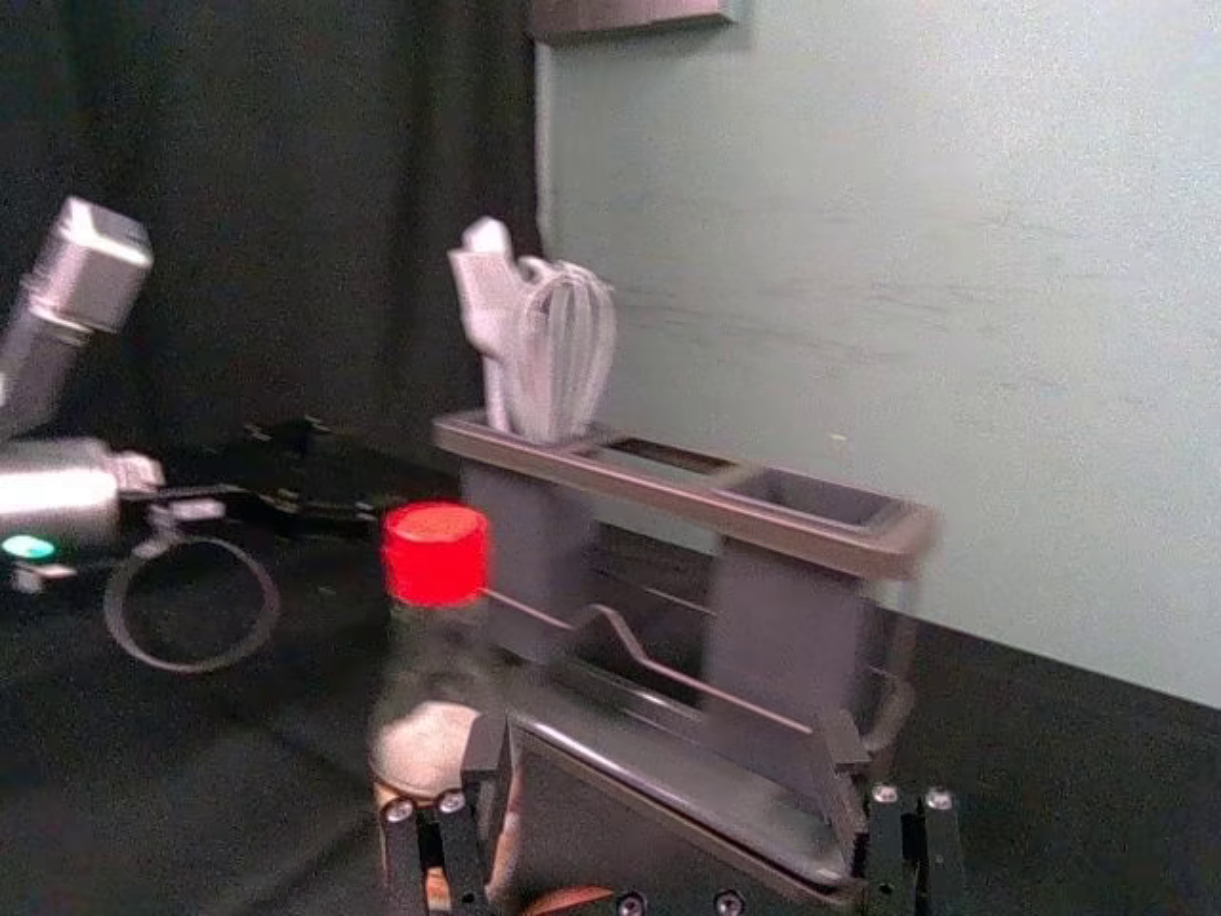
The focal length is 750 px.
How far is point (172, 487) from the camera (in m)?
0.394
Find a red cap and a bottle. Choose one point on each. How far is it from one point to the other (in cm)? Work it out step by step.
Red cap: at (434, 542), depth ≈ 21.7 cm
Bottle: at (439, 678), depth ≈ 22.9 cm
Offset in the image plane ≈ 4.3 cm
Depth offset = 22.9 − 21.7 = 1.2 cm
Distance = √(offset in the image plane² + depth offset²) = √(4.3² + 1.2²) = 4.5 cm
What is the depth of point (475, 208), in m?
0.943
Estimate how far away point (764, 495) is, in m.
0.328
